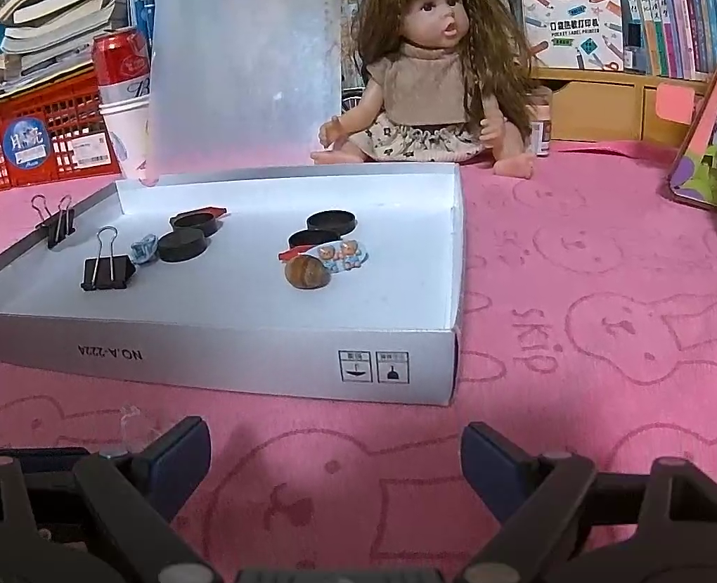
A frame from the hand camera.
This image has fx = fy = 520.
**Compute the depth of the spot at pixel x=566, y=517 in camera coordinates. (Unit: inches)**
2.7 inches

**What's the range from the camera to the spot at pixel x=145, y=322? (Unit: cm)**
20.6 centimeters

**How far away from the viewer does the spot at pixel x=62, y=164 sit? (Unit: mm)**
641 millimeters

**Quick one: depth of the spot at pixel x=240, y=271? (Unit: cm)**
31.7 centimeters

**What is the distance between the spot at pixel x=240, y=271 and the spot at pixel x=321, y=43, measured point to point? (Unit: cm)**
33.5 centimeters

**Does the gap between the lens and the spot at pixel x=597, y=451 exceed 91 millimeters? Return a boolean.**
true

